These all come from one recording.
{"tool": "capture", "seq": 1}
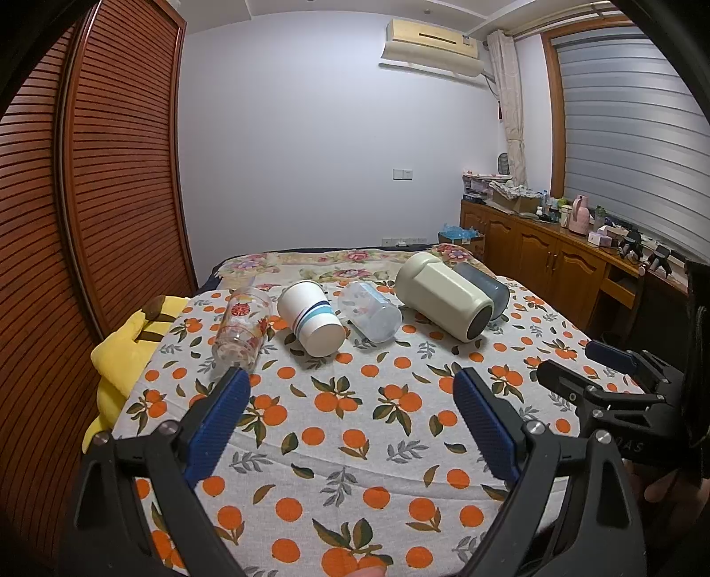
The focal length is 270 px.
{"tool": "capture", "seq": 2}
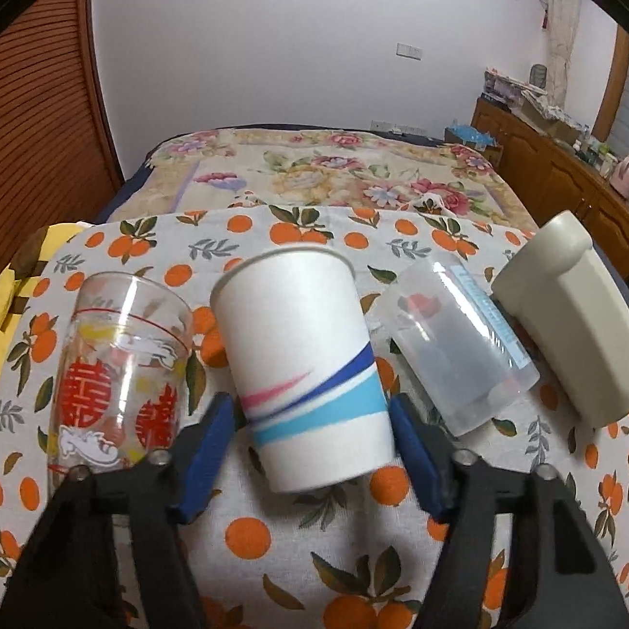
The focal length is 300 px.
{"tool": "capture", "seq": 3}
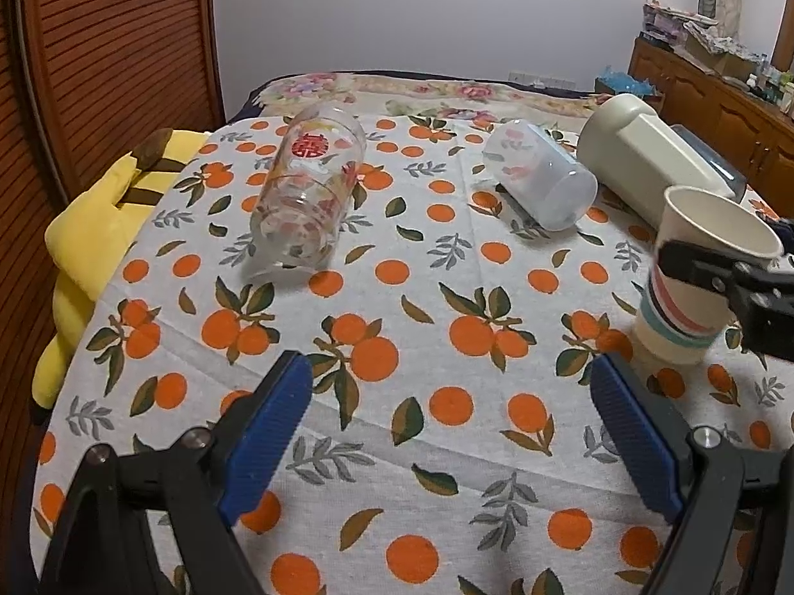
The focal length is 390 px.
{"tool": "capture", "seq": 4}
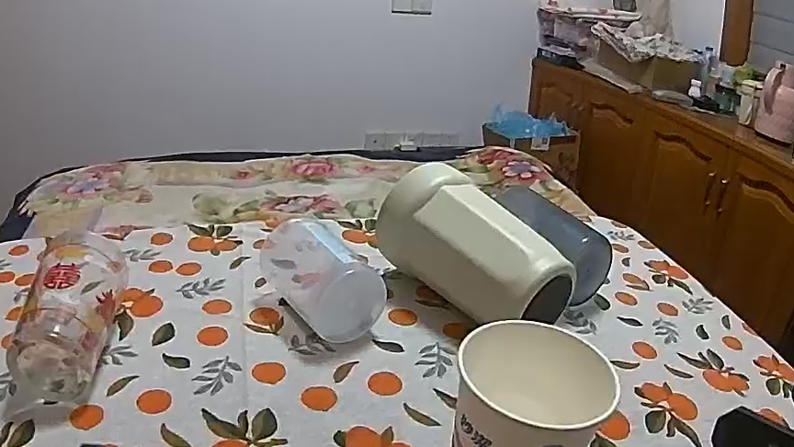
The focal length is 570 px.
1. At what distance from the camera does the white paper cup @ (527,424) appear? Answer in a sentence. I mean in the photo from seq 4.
The white paper cup @ (527,424) sits 192mm from the camera.
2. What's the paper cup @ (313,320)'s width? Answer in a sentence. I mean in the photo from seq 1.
Edge to edge, the paper cup @ (313,320) spans 56mm.
